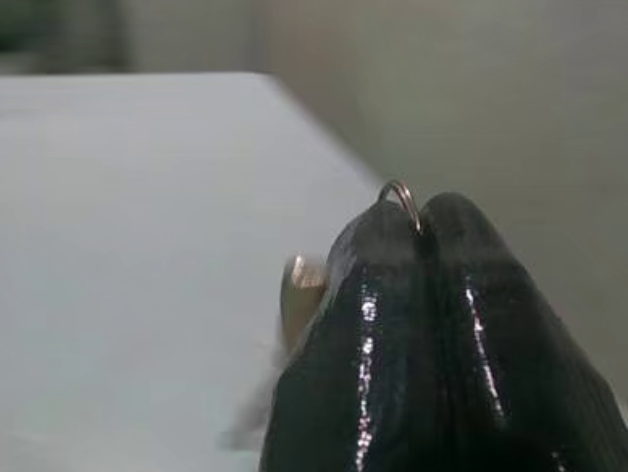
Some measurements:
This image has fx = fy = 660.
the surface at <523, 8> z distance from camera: 73.4 centimetres
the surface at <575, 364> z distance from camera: 6.5 centimetres
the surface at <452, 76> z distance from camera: 83.4 centimetres
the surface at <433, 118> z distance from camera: 88.3 centimetres
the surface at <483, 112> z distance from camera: 79.3 centimetres
